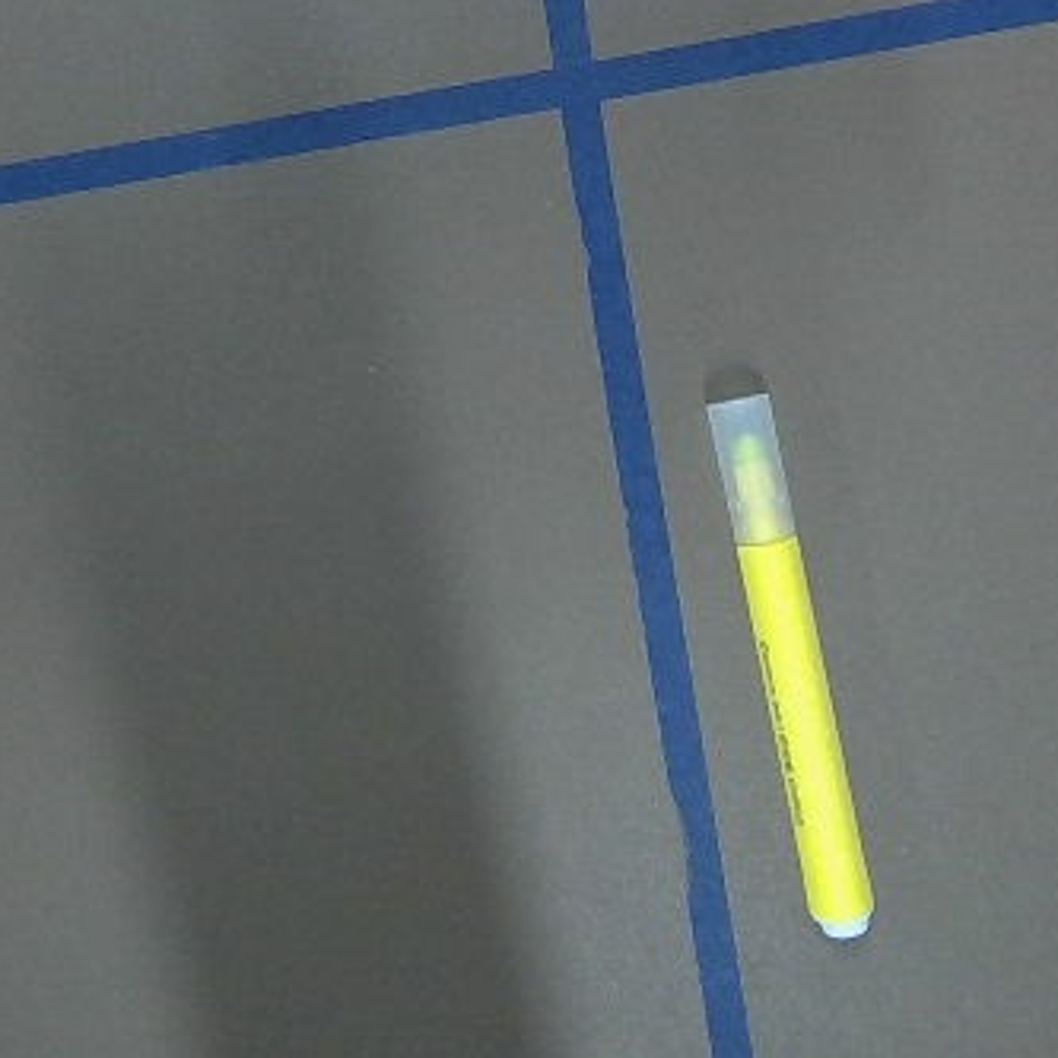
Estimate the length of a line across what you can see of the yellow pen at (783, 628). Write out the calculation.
Real size ≈ 13.5 cm
Opposite edges: (735, 397), (848, 939)
Size in pixels = √((848 − 735)² + (939 − 397)²) = 554 px
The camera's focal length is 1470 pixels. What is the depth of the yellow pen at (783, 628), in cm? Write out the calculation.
Depth = focal length × real size / size in pixels = 1470 × 13.5 / 554 = 35.8 cm
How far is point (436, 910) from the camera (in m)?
0.375
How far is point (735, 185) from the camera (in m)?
0.368
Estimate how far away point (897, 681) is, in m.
0.367
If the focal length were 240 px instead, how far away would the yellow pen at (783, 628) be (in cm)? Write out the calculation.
Depth = focal length × real size / size in pixels = 240 × 13.5 / 554 = 5.8 cm
